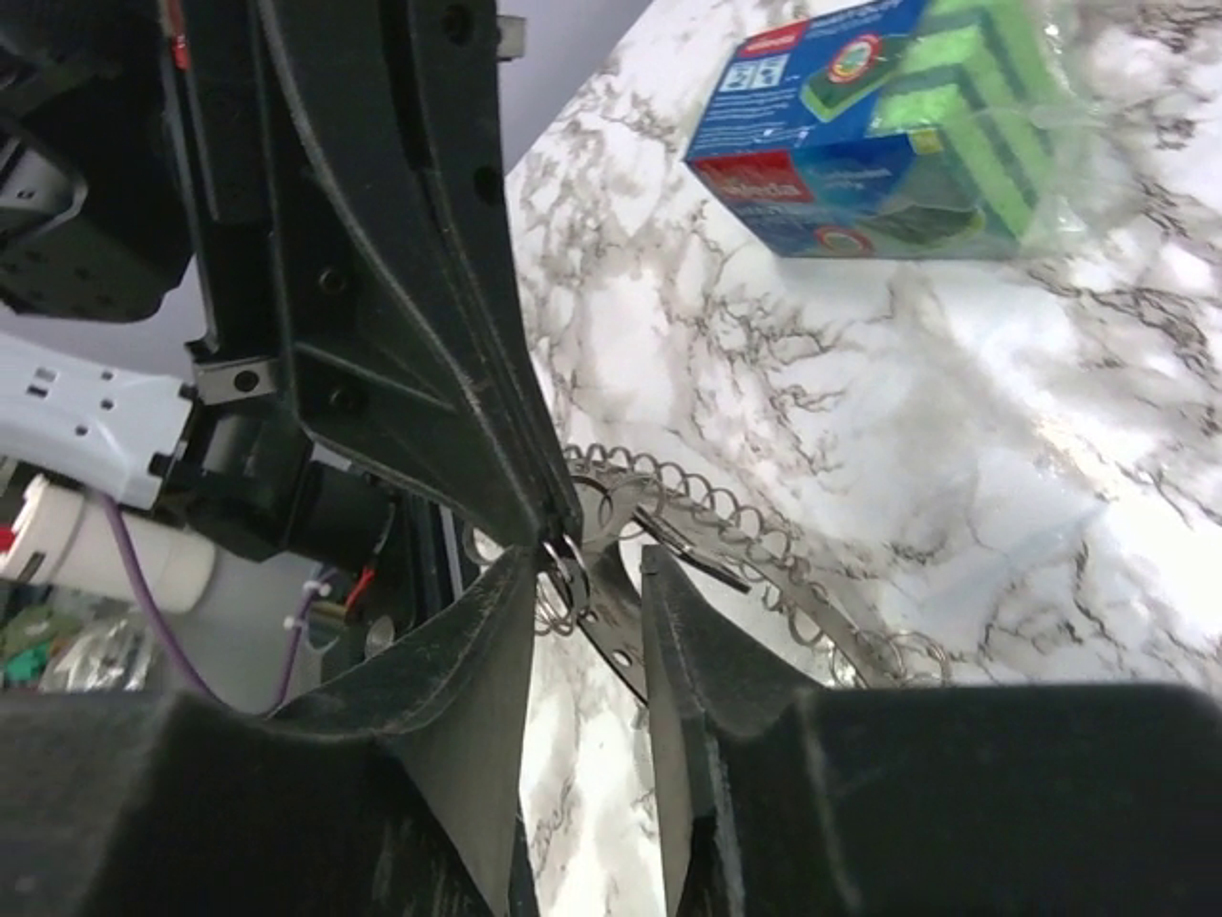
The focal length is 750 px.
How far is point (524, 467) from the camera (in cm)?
15.0
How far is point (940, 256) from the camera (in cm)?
28.8
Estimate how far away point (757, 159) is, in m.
0.280
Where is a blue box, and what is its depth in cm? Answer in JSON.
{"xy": [863, 132], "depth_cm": 24.1}
